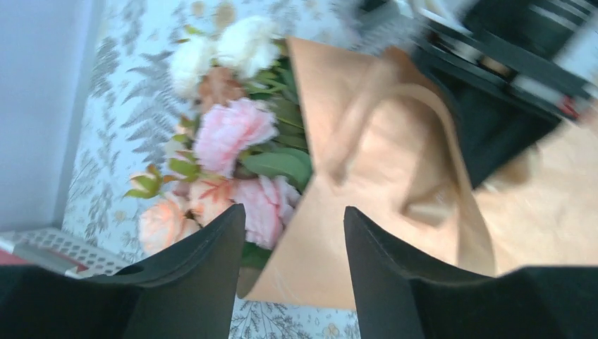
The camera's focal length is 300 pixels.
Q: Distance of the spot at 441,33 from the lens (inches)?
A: Roughly 6.7 in.
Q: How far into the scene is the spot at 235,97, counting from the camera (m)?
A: 0.270 m.
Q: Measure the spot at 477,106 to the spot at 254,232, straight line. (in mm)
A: Somewhere around 183 mm.
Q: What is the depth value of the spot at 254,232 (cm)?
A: It's 24.2 cm away.
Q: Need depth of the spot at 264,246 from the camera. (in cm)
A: Maybe 24.5 cm.
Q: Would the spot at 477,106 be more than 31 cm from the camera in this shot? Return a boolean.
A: False
